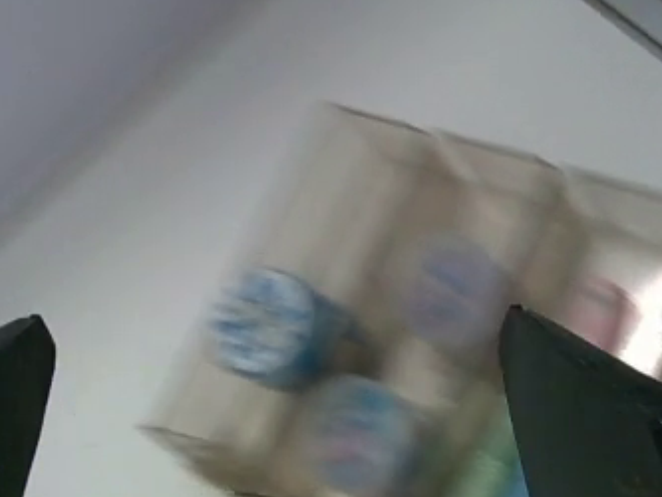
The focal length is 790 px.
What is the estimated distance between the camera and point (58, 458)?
1.919 feet

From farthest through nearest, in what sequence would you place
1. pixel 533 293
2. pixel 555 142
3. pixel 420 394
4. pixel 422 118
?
1. pixel 422 118
2. pixel 555 142
3. pixel 420 394
4. pixel 533 293

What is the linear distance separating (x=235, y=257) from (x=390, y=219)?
0.125 metres

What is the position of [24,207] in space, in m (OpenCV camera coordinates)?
(-0.293, -0.039, 0.739)

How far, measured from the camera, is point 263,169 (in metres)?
0.597

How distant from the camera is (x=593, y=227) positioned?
1.418 feet

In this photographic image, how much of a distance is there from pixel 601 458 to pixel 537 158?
356 millimetres

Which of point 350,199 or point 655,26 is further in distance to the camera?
point 350,199

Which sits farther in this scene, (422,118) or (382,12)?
(382,12)

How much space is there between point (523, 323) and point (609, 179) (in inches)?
13.64

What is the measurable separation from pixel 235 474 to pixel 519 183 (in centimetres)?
24.6

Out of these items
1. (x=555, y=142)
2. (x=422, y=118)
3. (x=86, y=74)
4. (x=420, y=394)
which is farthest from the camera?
(x=86, y=74)

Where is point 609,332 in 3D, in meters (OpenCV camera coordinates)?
(0.142, 0.043, 0.408)

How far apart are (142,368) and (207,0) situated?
31.7 centimetres

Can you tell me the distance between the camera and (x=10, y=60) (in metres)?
0.632

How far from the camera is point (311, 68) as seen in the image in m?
0.616

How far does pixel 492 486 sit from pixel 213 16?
1.528 ft

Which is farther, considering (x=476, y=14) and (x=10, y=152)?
(x=10, y=152)

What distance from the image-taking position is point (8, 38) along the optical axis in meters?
0.617

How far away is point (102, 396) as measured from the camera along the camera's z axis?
588 millimetres

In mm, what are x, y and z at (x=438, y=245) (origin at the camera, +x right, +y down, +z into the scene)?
(58, -2, 432)

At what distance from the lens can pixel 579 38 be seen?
50.2 centimetres

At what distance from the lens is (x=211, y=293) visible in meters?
0.575
